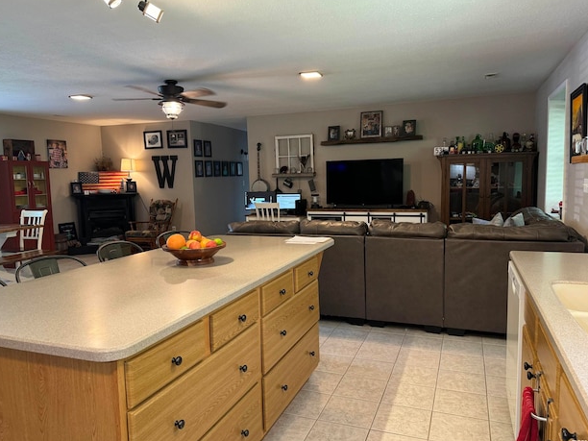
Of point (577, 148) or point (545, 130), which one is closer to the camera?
point (577, 148)

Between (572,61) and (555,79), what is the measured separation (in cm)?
89

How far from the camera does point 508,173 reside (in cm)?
599

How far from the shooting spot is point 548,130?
5.21 m

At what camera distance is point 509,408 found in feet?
7.71

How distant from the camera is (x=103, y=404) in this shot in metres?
1.21

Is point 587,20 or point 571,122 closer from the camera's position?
point 587,20

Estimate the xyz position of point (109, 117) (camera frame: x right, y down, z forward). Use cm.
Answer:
(-324, -180, 755)

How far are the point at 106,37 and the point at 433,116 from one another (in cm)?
503

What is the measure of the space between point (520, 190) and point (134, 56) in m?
5.13

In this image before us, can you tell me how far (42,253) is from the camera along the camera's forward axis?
193 inches

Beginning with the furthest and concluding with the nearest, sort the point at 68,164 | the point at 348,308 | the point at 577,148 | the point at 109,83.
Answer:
the point at 68,164
the point at 109,83
the point at 348,308
the point at 577,148

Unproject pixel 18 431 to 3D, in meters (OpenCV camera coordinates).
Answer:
(-0.86, 0.66, 1.35)

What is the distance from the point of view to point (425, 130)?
6.85 m

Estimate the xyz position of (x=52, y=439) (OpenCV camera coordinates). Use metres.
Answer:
(-0.73, 0.66, 1.30)

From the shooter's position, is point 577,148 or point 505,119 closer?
point 577,148

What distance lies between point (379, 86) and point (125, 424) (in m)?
5.08

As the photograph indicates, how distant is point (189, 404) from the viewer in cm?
149

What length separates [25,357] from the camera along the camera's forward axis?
1289 millimetres

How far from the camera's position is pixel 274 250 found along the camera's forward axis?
261 centimetres

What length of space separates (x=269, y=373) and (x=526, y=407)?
1.16m

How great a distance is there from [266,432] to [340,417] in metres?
0.52

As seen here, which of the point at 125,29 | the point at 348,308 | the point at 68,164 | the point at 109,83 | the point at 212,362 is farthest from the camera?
the point at 68,164
